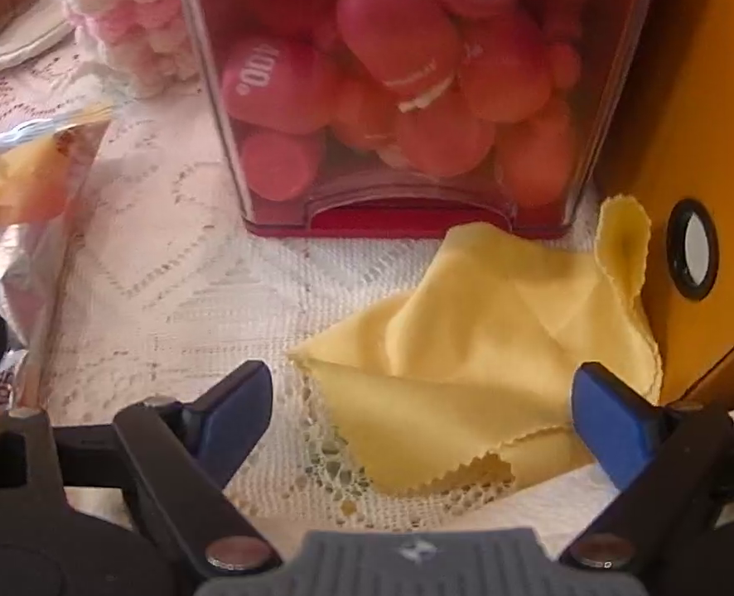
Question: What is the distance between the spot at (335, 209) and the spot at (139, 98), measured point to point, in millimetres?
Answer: 113 mm

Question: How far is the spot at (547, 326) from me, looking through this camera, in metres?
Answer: 0.172 m

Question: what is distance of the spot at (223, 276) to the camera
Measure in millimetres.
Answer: 193 mm

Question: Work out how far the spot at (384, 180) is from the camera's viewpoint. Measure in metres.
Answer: 0.176 m

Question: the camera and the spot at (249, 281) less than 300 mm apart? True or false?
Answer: True

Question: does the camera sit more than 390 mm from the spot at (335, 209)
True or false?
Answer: False

